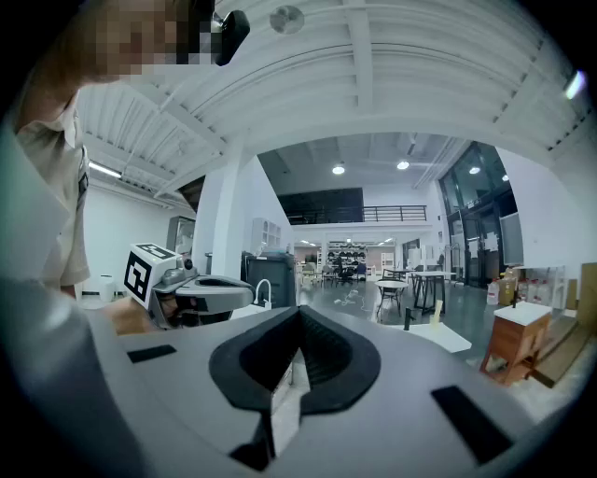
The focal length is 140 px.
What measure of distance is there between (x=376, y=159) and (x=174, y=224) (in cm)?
841.0

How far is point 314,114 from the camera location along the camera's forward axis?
124.4 centimetres

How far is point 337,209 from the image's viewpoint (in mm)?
7508

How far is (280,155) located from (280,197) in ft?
9.016

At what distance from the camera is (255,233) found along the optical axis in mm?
3203

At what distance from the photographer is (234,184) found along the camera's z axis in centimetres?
145.3

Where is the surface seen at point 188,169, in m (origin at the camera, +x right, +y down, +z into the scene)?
(-1.995, -1.210, 1.965)

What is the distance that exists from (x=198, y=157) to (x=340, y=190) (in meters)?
7.233

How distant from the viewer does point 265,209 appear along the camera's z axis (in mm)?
3736

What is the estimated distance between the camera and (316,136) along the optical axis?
1.422 m

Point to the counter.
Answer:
(451, 337)

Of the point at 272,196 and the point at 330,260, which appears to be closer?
the point at 272,196

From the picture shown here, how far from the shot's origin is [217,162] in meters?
1.843

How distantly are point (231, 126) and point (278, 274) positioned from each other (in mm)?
2032

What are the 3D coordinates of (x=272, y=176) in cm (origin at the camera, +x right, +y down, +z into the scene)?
(-181.6, -389.9, 855.1)

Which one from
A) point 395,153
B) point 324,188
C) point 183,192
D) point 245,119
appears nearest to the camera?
point 245,119

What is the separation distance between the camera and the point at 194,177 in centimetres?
216.3

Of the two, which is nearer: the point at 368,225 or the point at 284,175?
the point at 368,225
